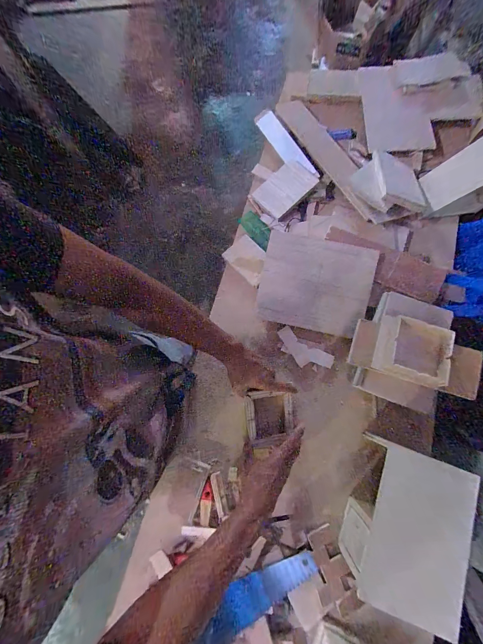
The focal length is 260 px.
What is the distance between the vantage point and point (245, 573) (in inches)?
18.72

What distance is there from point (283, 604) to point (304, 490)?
0.616 ft

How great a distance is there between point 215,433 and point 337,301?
15.44 inches

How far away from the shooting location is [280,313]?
0.607m

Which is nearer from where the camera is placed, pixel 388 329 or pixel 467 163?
pixel 388 329

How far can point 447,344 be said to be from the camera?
0.480 metres

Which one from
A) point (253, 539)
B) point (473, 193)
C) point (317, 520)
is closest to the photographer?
point (253, 539)

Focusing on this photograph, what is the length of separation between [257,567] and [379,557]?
0.213 meters

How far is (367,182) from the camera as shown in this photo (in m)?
0.628

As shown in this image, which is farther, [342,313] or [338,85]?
[338,85]

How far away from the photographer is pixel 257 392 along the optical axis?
544 mm

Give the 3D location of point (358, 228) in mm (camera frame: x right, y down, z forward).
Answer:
(277, -221, 621)

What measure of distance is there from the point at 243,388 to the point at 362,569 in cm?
34.1

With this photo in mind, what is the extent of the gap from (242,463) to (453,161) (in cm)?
82.1

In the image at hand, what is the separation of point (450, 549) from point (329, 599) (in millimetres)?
235

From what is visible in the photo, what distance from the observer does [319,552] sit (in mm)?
496

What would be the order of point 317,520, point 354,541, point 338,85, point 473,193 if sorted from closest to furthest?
1. point 354,541
2. point 317,520
3. point 473,193
4. point 338,85

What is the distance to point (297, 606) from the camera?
48.1 centimetres

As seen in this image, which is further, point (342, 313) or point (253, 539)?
point (342, 313)

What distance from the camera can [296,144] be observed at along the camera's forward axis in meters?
0.666

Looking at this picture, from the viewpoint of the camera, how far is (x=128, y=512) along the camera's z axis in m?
0.275

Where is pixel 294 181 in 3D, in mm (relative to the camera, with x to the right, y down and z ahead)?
(133, -356, 665)

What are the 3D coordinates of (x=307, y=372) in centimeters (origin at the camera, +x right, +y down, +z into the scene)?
(15.1, 11.5, 59.7)
